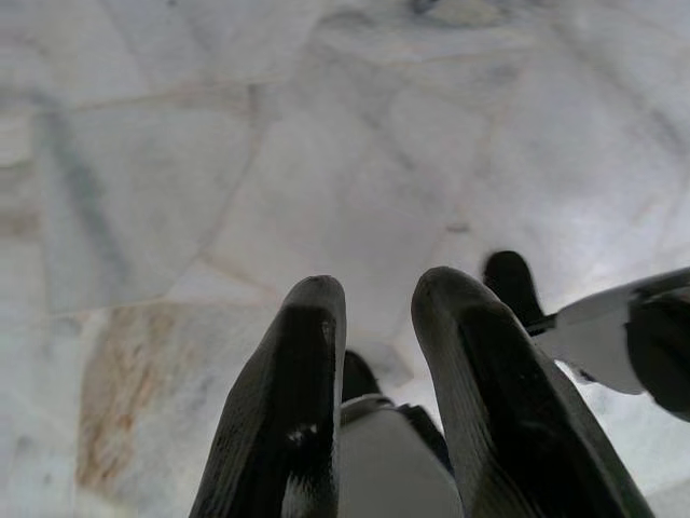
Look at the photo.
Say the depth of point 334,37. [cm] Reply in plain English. The z-distance from the camera to point 334,37 is 70.4cm.
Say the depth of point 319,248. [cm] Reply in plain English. The z-distance from the camera to point 319,248 is 67.5cm.
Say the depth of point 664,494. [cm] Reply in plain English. The z-distance from the camera to point 664,494 is 66.3cm.
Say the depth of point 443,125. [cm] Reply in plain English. The z-distance from the camera to point 443,125 is 68.7cm.
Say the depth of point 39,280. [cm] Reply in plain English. The z-distance from the camera to point 39,280 is 67.1cm.
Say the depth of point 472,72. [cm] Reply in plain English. The z-distance from the camera to point 472,72 is 69.4cm.
